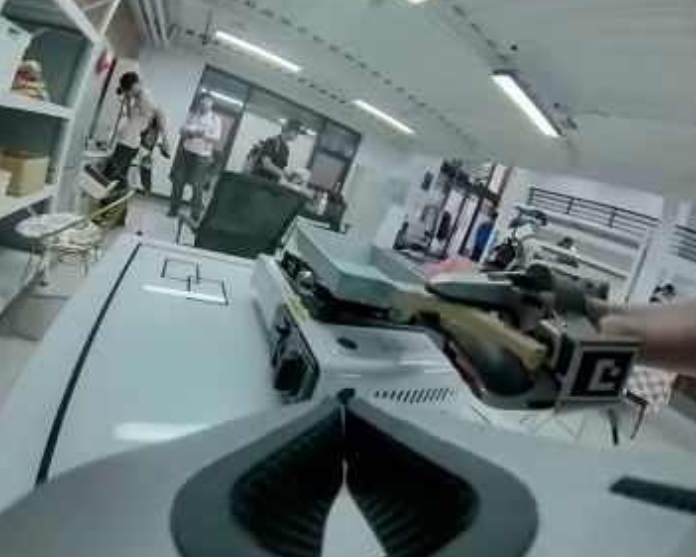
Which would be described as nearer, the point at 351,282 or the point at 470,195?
the point at 351,282

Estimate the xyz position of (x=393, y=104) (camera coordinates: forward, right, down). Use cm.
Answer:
(429.4, 73.4, -277.3)

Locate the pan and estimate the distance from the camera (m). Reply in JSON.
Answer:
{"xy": [355, 258], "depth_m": 0.525}

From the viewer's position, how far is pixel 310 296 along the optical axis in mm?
390

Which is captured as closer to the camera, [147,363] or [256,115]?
[147,363]

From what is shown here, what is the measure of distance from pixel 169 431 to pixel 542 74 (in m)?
3.663

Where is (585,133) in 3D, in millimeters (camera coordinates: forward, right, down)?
(2906, 2967, -1757)

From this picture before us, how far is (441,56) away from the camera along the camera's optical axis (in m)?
2.723

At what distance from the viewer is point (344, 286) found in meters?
0.333

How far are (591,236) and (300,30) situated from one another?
15.697 feet

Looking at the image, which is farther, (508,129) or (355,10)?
(508,129)

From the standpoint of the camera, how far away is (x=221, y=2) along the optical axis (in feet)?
8.260

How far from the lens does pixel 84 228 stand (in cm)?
116.9

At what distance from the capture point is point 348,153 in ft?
15.785

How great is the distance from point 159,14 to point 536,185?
584.9 cm

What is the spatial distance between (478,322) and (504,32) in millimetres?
3044

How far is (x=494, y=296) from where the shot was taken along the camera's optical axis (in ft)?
0.820

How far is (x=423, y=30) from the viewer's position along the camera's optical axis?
2.370 metres
